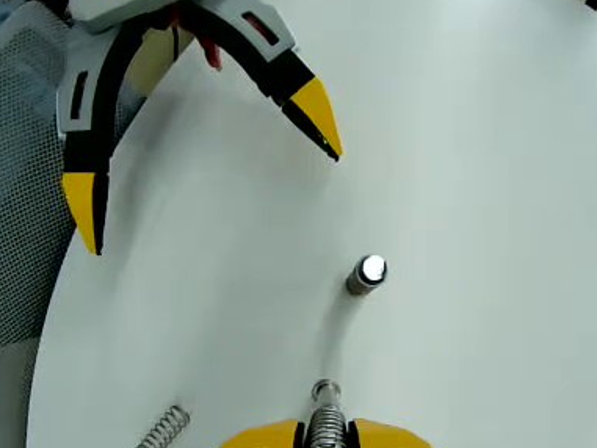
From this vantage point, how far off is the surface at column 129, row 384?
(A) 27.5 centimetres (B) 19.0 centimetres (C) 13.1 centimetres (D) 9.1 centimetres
(B)
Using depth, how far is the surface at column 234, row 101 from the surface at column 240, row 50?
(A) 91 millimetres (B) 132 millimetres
(A)
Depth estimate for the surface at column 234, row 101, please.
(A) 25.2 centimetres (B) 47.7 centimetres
(A)
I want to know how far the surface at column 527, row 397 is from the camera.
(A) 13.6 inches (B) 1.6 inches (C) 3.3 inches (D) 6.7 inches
(D)
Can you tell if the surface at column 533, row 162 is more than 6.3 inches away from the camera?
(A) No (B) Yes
(B)
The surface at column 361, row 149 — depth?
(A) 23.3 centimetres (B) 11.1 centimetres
(A)
